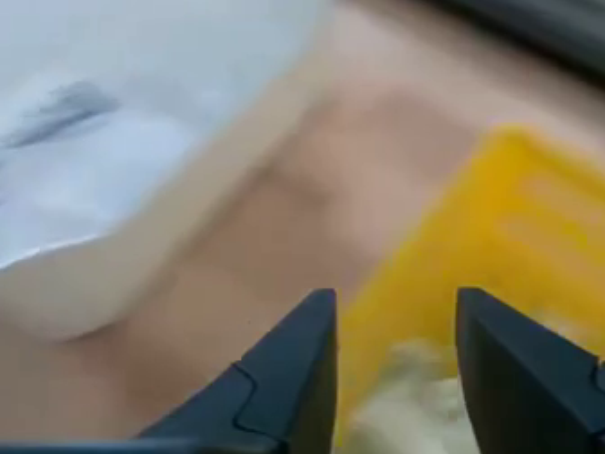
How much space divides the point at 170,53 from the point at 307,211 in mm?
112

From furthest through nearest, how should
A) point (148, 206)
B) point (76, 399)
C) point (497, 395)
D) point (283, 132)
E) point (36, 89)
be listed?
point (36, 89), point (283, 132), point (76, 399), point (148, 206), point (497, 395)

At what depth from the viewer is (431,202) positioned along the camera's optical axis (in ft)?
0.850

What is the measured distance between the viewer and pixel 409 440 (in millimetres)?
197

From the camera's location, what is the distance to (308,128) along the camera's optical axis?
0.281 m

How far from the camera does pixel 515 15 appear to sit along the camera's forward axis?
0.956 ft

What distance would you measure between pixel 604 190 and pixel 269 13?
0.579 ft

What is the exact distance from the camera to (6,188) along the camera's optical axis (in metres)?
0.261

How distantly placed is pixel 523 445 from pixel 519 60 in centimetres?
26.3

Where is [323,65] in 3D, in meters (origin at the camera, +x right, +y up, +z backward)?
(0.010, 0.072, -0.261)

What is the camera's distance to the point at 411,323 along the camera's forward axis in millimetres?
220

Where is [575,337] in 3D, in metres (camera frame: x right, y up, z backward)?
(0.107, -0.044, -0.222)

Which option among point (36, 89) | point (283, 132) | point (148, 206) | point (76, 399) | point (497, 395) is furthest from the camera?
point (36, 89)

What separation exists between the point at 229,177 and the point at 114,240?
63 mm

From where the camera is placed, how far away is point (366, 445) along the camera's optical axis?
203mm

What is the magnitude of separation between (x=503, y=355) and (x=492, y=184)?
0.145 metres

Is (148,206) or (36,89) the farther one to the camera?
(36,89)

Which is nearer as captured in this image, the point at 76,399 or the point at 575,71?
the point at 76,399

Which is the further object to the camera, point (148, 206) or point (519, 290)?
point (519, 290)

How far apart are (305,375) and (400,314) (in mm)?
147

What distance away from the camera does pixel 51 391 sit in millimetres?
229

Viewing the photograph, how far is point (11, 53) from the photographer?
0.926ft

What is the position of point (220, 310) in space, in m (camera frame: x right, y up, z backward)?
(-0.032, -0.034, -0.241)
